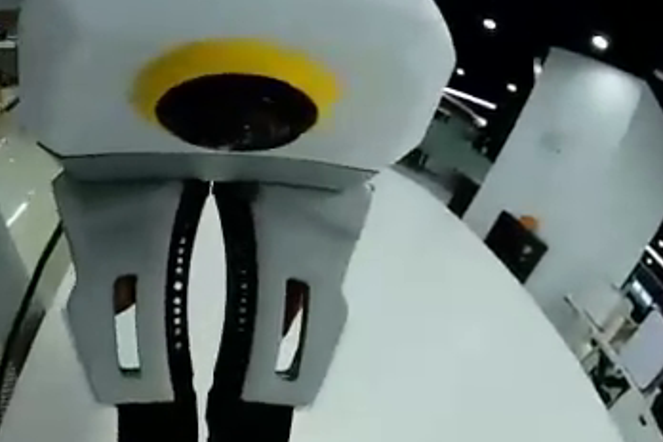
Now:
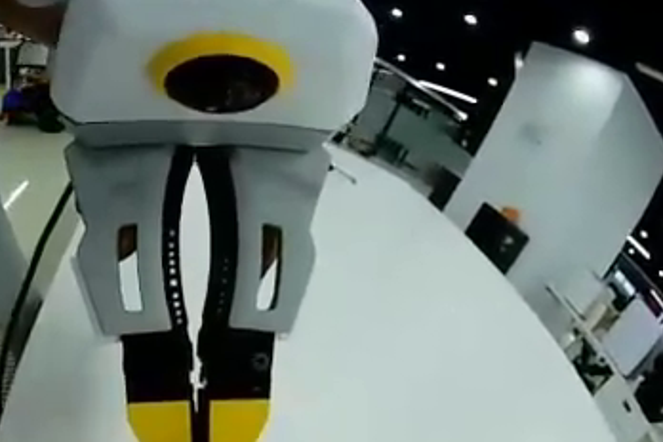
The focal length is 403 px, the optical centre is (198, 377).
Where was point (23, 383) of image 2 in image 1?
[22, 397]
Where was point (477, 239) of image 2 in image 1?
[496, 248]
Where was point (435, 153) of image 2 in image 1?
[454, 159]
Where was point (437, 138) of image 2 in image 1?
[457, 143]
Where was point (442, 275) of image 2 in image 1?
[461, 285]
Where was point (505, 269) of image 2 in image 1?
[524, 279]
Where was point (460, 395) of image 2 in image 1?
[475, 412]
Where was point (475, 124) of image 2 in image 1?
[494, 131]
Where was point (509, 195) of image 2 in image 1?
[528, 203]
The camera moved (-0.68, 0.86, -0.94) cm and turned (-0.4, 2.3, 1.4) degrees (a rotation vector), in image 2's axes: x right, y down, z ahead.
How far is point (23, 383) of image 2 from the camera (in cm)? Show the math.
Match in image 1: (22, 397)
Lens distortion: too large to triangulate
Estimated depth ≈ 24.5 cm
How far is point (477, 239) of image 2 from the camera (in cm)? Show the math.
Match in image 1: (496, 248)
Lens distortion: too large to triangulate
Estimated depth ≈ 204.8 cm
